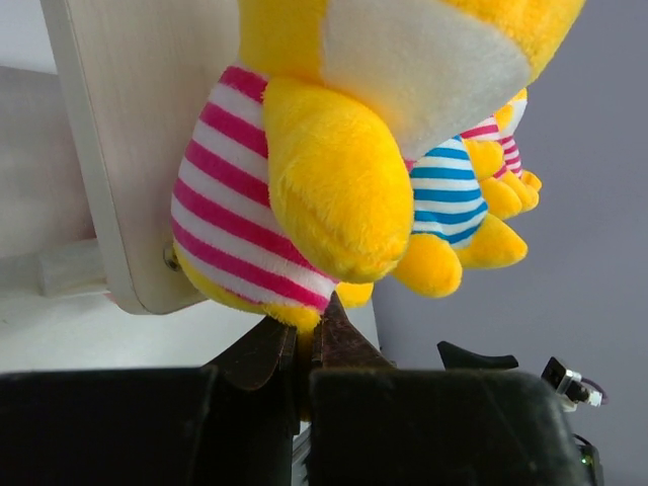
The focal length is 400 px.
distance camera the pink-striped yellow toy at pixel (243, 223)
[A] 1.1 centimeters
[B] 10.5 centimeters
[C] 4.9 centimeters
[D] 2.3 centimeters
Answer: [B] 10.5 centimeters
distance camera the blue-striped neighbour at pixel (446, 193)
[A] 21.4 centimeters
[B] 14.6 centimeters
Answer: [A] 21.4 centimeters
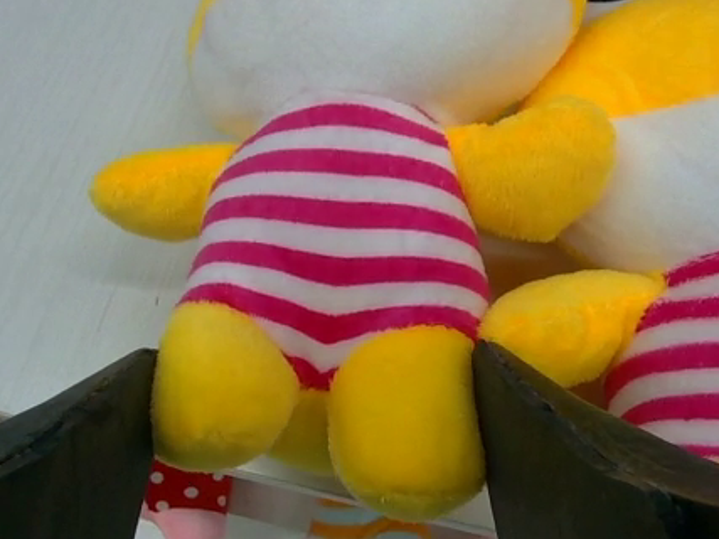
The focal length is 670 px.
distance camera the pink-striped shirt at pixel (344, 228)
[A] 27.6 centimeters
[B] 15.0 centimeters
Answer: [B] 15.0 centimeters
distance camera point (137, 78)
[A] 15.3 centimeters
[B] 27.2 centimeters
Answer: [B] 27.2 centimeters
